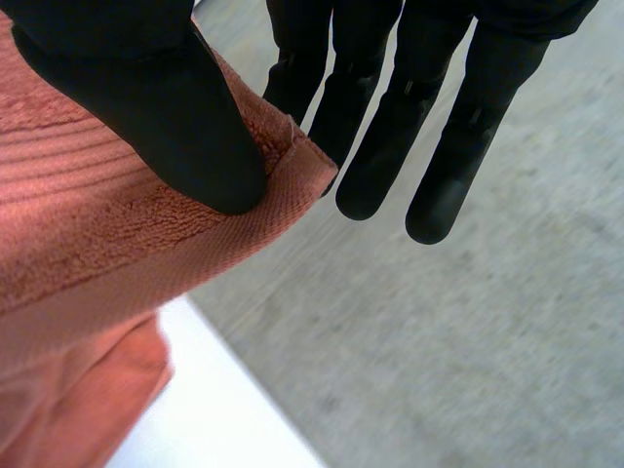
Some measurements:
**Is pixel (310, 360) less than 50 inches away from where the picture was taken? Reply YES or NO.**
YES

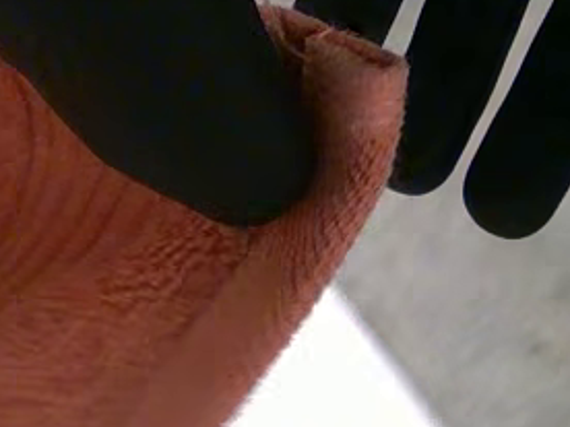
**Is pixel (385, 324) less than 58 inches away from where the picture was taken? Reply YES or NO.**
YES

